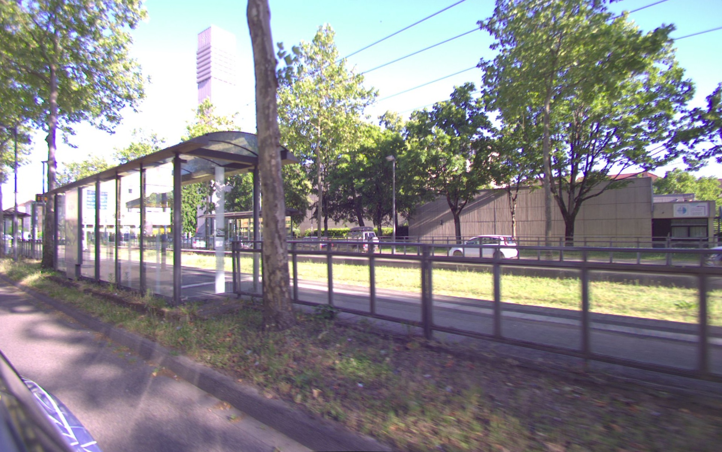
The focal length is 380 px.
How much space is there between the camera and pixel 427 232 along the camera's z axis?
42743 millimetres

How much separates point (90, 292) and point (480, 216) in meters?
36.3

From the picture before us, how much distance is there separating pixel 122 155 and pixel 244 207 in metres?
13.5

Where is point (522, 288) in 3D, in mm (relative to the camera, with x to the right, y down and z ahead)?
(4108, 1516, 9218)

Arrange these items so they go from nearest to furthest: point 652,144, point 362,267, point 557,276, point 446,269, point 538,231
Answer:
point 557,276
point 446,269
point 362,267
point 652,144
point 538,231

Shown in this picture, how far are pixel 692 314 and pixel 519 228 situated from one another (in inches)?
1265

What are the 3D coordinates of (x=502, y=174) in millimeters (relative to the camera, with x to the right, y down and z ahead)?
(11878, -3947, 30178)

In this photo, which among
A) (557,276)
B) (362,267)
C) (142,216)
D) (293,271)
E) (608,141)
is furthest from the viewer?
(608,141)

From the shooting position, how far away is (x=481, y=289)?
8864mm

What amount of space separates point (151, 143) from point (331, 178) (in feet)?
63.3

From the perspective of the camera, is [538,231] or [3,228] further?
[538,231]

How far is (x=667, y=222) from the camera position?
29726mm

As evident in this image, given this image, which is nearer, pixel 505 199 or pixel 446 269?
pixel 446 269

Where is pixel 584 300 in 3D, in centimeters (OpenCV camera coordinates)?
(445, 143, 731)

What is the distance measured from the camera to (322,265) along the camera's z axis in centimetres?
1718

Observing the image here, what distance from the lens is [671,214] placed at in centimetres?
2947

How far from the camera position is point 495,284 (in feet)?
32.2

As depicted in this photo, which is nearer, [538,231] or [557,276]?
[557,276]

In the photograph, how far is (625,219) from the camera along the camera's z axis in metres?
31.3

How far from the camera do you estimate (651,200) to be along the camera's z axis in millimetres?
30282

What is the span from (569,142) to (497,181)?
5533mm

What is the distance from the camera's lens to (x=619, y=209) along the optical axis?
31585 millimetres

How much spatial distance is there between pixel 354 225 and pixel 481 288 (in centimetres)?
4744
